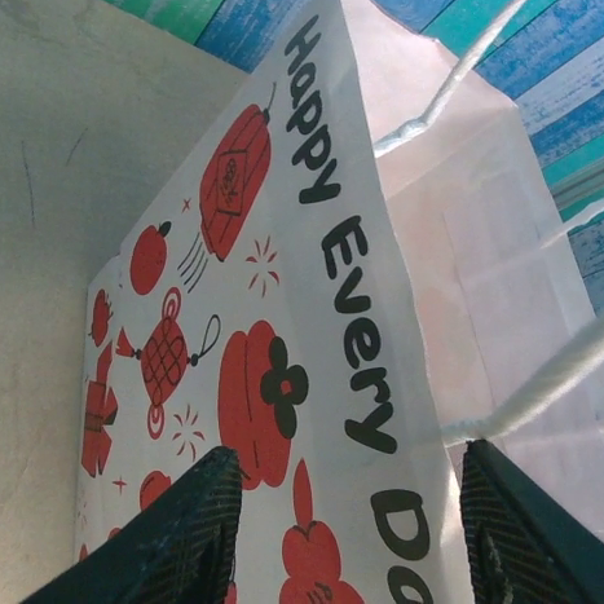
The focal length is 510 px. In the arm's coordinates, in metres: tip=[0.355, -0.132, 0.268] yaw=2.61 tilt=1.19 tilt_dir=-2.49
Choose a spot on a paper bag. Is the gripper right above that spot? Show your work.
Paper bag: pixel (322, 308)
Where the gripper would land: (16, 557)
Gap right in the image ≈ 0.011 m
Gap up in the image ≈ 0.050 m
Image right, in the arm's axes = (cos(yaw), sin(yaw)) = (cos(2.61), sin(2.61)) = (-0.862, 0.507)
Image up, in the arm's axes = (-sin(yaw), cos(yaw)) = (-0.507, -0.862)
Move = gap right × image right + gap up × image up = 0.011 × (-0.862, 0.507) + 0.050 × (-0.507, -0.862) = (-0.035, -0.038) m
New position = tip + move = (0.355, -0.132) + (-0.035, -0.038) = (0.320, -0.170) m
Distance to move = √((-0.035)² + (-0.038)²) = 0.052 m
Lined up (within 0.02 m)? 0.052 ≥ 0.02, so no
